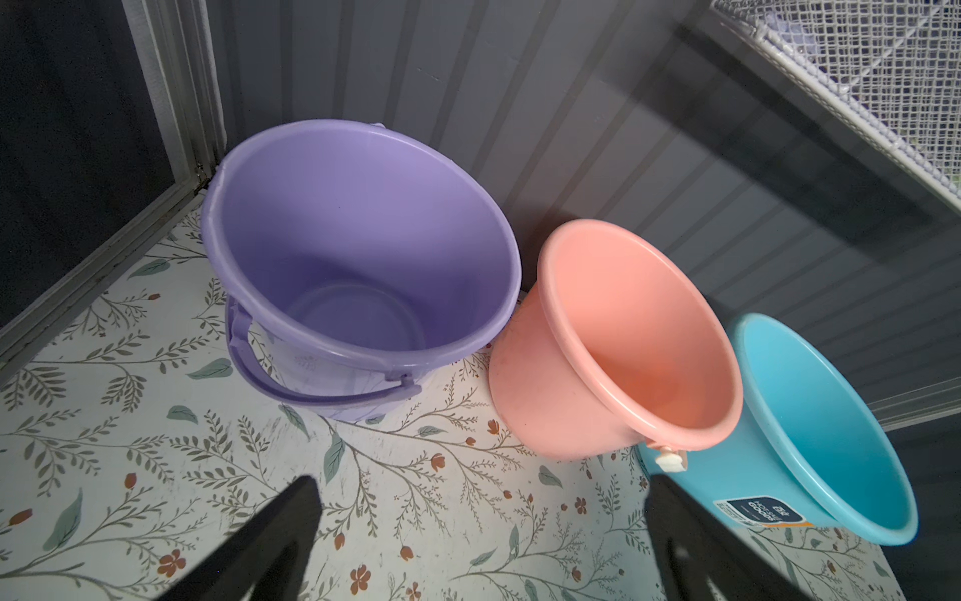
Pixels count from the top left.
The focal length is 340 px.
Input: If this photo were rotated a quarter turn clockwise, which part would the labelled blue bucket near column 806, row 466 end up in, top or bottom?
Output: bottom
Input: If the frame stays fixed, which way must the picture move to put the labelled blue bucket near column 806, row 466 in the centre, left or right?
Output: left
